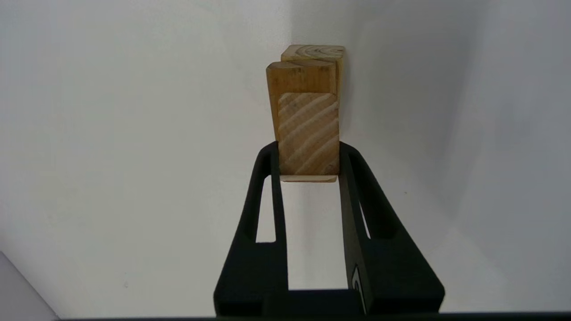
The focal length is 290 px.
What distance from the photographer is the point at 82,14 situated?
167 millimetres

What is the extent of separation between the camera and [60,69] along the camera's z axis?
0.623 feet

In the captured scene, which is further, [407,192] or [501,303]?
[501,303]

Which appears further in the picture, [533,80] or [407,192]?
[407,192]

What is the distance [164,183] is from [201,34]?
12.4 cm

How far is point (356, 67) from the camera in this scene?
0.155 m

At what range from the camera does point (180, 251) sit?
27.6 centimetres

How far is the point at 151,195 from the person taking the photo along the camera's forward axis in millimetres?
241

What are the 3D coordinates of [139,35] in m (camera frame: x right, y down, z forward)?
(-0.088, -0.076, 0.168)

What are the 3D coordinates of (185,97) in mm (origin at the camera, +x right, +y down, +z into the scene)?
(-67, -43, 185)

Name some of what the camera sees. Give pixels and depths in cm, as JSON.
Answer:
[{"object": "triangular block", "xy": [308, 133], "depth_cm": 11.6}]

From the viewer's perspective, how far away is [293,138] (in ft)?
0.385

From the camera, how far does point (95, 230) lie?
0.284 meters

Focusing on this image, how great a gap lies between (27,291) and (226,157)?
38.4 centimetres

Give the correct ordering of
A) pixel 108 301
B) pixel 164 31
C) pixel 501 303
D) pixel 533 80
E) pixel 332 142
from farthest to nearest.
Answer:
pixel 108 301
pixel 501 303
pixel 164 31
pixel 533 80
pixel 332 142

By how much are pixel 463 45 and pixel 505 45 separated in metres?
0.018

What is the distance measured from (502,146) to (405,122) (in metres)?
0.057

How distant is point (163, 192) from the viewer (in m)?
0.237
